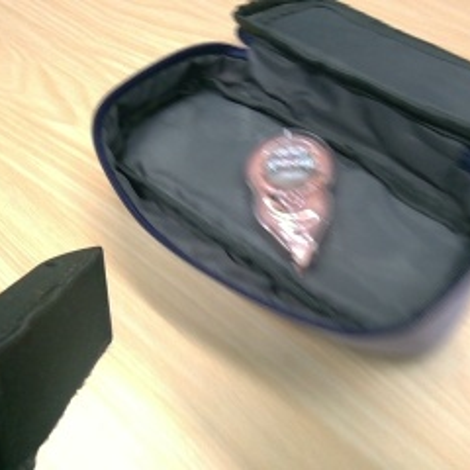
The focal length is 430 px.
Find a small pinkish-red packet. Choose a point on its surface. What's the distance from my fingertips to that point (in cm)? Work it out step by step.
Where the fingertips would meet: at (300, 267), depth ≈ 11.2 cm
Small pinkish-red packet: at (290, 192), depth ≈ 23.0 cm
Ahead = object depth − fingertip depth = 23.0 − 11.2 = 11.8 cm
Right of the fingertips ≈ 0.4 cm
Down from the fingertips ≈ -3.2 cm
Straight-line distance = √(ahead² + right² + down²) = √(11.8² + 0.4² + (-3.2)²) = 12.2 cm
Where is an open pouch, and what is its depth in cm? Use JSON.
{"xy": [392, 239], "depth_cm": 22.8}
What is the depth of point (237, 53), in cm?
28.0
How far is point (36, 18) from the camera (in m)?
0.347
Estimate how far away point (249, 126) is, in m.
0.270
